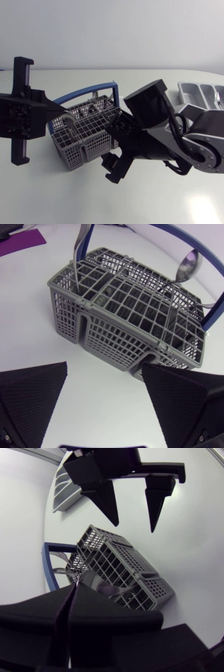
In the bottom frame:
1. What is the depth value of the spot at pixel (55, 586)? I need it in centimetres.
It's 18.9 cm away.
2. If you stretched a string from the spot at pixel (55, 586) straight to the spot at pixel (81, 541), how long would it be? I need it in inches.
Estimated: 5.6 in.
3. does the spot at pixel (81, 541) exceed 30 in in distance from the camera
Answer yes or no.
No.
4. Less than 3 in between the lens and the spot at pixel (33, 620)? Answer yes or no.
Yes.
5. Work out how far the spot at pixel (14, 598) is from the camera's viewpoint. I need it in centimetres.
Maybe 57.0 cm.
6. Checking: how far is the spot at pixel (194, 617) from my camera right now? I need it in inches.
About 9.7 in.
